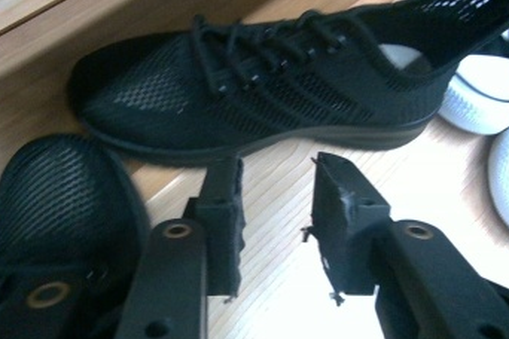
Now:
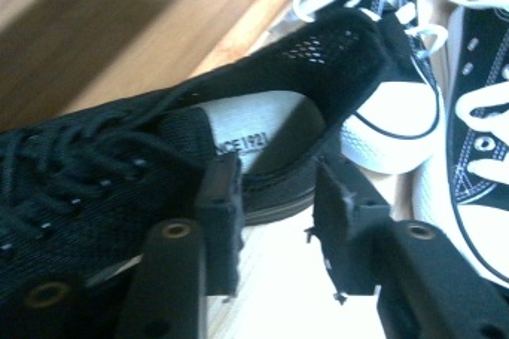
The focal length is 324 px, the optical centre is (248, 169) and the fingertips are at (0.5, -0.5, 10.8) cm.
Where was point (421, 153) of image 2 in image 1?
out of view
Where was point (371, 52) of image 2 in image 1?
[505, 5]
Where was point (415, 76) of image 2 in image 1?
out of view
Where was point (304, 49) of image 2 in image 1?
out of view
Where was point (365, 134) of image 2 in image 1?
[464, 92]
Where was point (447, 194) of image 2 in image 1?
out of view
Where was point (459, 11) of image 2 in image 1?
out of view
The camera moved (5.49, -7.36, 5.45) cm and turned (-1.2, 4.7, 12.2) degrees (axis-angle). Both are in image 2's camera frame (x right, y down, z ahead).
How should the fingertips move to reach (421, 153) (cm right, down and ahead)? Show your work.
In image 1: out of view, so can't triangulate
Estimated depth ~ 20.3 cm
Right of the camera = (x - centre x) * depth / focal length = (421 - 248) * 20.3 / 324 = 10.8 cm
Down from the camera = (y - centre y) * depth / focal length = (153 - 169) * 20.3 / 324 = -1.0 cm
Offset = (right, down, depth) - fingertips = (10.8, -1.0, 20.3) - (0.5, -0.5, 10.8) = (10.3, -0.5, 9.5) cm
Would closing now pinch that exact spot? no
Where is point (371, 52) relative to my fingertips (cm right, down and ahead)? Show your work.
In image 1: (505, 5)
Lens distortion: small
With the camera's turn undone = (505, 5) rotated by (1.2, -4.7, -12.2) degrees = (429, -40)
Parallax in y = -40 - 52 = -92 px
Pixels from centre = -40 - 169 = -209 px
Depth = (focal length * move down - pixels from centre * move ahead) / parallax = (324 * (-7.36) - (-209) * 5.45) / (-92) = (-2384.64 - (-1139.05)) / (-92) = -1245.59 / (-92) = 13.5 cm
Right of the camera = (x - centre x) * depth / focal length = (371 - 248) * 13.5 / 324 = 5.1 cm
Down from the camera = (y - centre y) * depth / focal length = (52 - 169) * 13.5 / 324 = -4.9 cm
Offset = (right, down, depth) - fingertips = (5.1, -4.9, 13.5) - (0.5, -0.5, 10.8) = (4.6, -4.4, 2.7) cm
Would closing now pinch that exact spot? no
